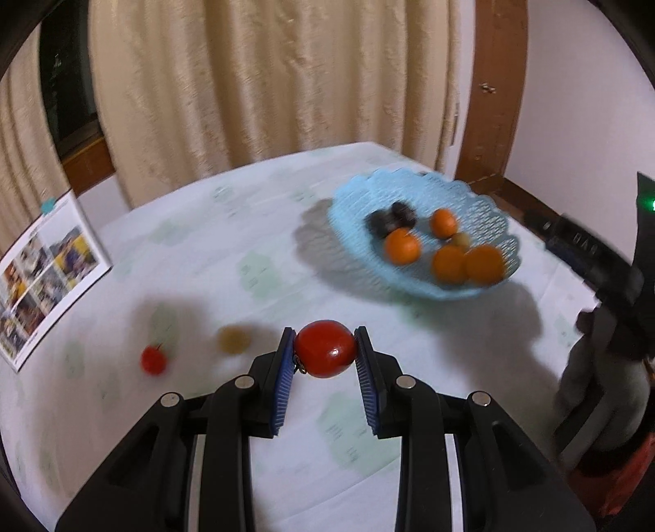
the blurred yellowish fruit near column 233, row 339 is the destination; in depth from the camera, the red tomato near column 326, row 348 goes farther
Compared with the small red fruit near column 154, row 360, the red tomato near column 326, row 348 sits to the right in the photo.
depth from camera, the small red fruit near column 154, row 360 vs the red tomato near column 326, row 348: farther
